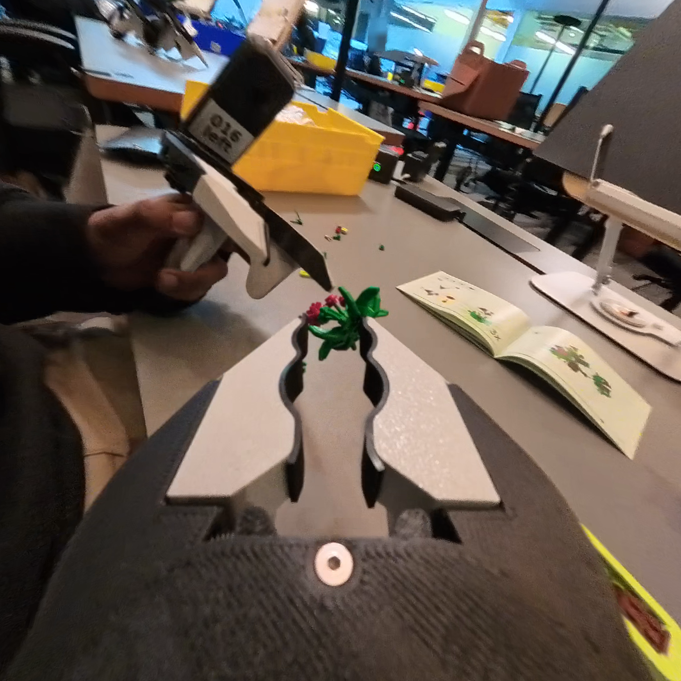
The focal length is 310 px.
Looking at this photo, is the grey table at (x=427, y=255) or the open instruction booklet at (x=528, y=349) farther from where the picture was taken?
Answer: the grey table
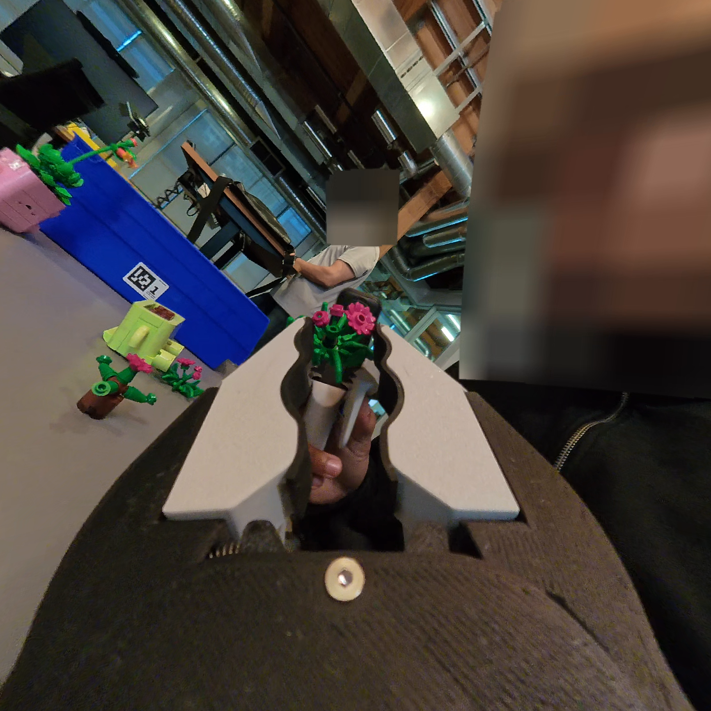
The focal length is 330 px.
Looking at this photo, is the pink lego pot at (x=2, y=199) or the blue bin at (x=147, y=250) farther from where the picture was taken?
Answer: the blue bin
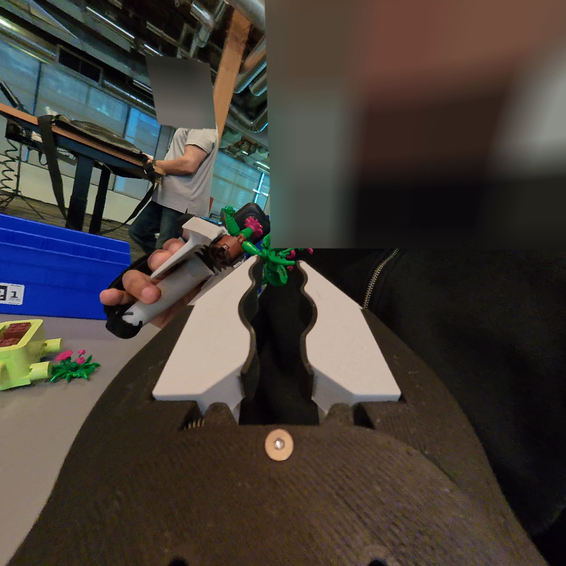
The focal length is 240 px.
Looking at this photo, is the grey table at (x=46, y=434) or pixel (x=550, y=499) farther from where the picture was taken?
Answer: the grey table at (x=46, y=434)
